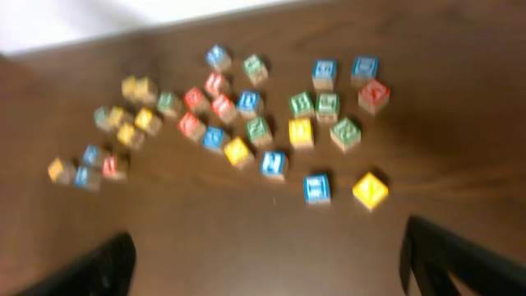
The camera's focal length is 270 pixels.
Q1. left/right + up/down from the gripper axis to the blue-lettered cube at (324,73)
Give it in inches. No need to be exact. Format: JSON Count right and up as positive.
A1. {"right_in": 4, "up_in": 0}

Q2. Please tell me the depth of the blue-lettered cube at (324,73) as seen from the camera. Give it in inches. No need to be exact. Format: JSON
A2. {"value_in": 15}

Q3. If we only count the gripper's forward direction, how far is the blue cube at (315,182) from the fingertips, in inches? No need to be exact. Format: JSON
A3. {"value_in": 9}

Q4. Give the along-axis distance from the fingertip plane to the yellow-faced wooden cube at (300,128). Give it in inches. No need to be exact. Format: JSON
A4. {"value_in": 11}

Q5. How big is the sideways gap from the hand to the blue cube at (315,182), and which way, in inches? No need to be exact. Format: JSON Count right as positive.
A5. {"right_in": 3}

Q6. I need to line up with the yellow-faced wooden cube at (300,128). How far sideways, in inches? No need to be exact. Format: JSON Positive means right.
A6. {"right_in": 2}

